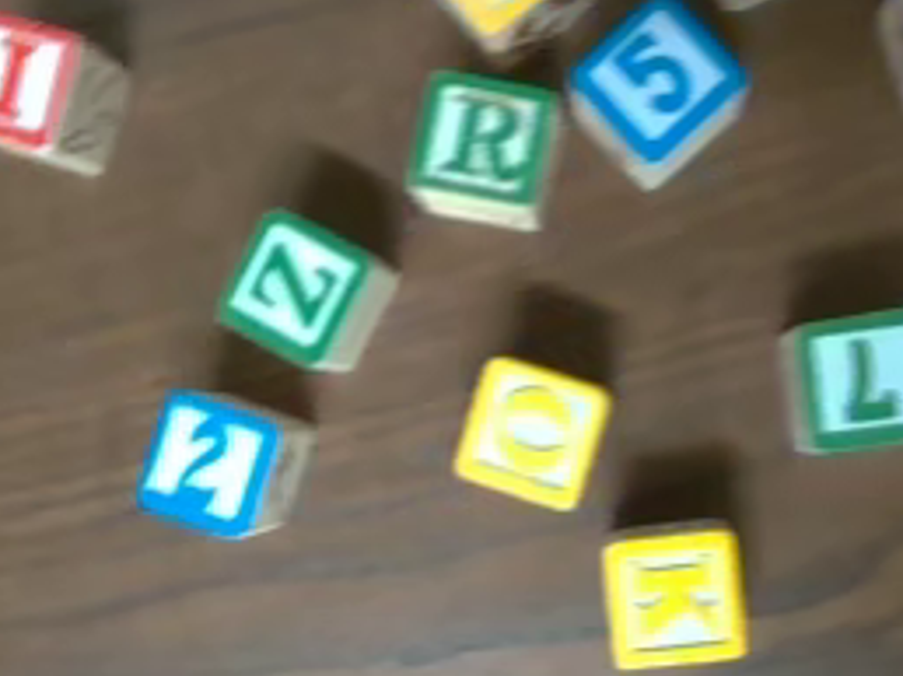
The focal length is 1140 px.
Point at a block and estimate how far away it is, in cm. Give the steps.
Location: (659, 85)
Endpoints: (609, 40), (705, 143)
Apparent span = sqrt((705 - 609)**2 + (143 - 40)**2) = 141 px
True span ~ 3.3 cm
Distance from the camera = focal length * true span / apparent span = 1140 * 3.3 / 141 = 26.7 cm
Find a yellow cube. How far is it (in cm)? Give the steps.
Location: (673, 565)
Endpoints: (607, 603), (739, 589)
Apparent span = sqrt((739 - 607)**2 + (603 - 589)**2) = 133 px
True span ~ 3.1 cm
Distance from the camera = focal length * true span / apparent span = 1140 * 3.1 / 133 = 26.6 cm
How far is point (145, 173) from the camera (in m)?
0.31
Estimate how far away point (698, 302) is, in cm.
29.4
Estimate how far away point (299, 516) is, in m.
0.31
